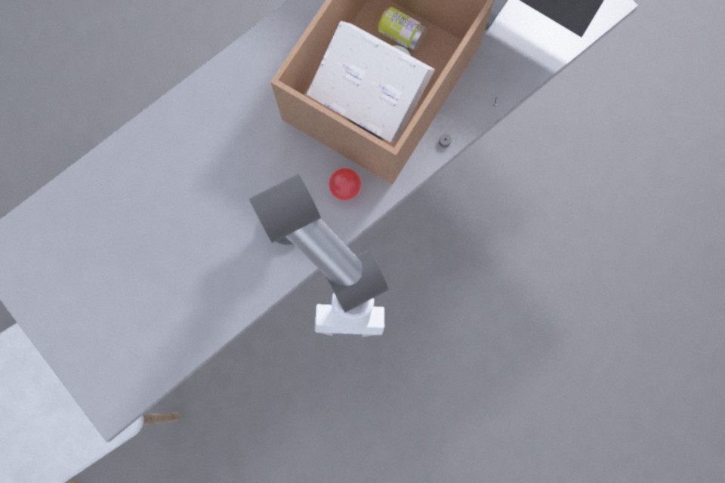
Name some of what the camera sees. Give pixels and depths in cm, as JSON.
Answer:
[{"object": "box", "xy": [369, 81], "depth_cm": 158.9}]

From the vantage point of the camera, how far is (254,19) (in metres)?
2.787

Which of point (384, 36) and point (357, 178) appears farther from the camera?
point (384, 36)

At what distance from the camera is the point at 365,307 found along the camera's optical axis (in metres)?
1.357

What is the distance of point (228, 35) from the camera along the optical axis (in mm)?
2775

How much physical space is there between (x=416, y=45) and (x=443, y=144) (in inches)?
9.49

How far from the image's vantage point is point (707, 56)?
2.748 metres

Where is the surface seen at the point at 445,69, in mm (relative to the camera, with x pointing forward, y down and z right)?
(1575, -352, 171)

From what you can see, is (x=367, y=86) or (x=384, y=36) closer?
(x=367, y=86)

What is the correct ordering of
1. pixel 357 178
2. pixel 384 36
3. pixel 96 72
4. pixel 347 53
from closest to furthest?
pixel 347 53, pixel 357 178, pixel 384 36, pixel 96 72

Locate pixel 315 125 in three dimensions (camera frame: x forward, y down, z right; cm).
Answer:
(167.5, -25.3, -10.3)

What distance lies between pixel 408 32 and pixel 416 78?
0.250 meters

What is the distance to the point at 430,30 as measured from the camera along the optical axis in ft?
5.992

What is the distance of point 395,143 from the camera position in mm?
1771

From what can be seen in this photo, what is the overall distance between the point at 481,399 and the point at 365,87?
1.301 metres

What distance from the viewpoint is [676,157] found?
105.28 inches

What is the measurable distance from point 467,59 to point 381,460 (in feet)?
4.441

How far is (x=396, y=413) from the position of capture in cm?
250.7
